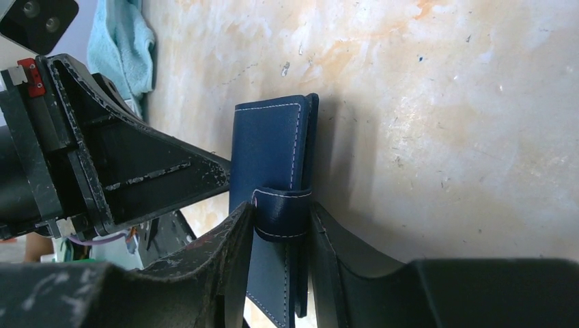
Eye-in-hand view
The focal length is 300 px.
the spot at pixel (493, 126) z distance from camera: 9.3 centimeters
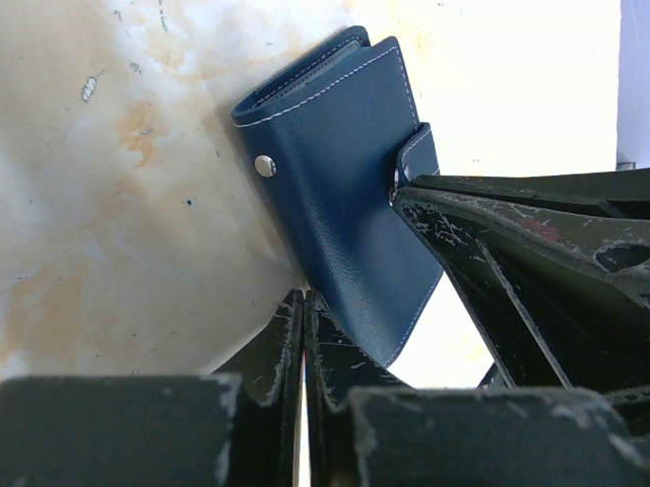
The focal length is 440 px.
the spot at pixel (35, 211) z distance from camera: 9.2 centimeters
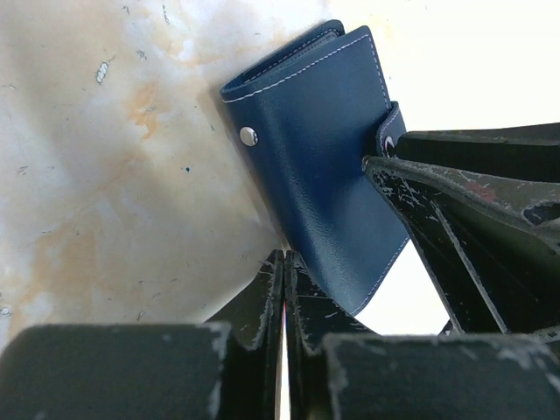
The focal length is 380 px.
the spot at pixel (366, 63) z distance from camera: 15.5 centimeters
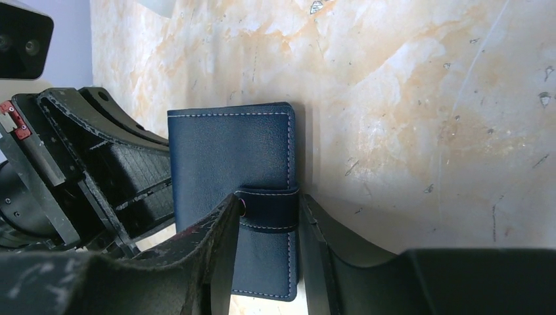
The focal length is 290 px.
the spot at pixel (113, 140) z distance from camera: 16.3 centimeters
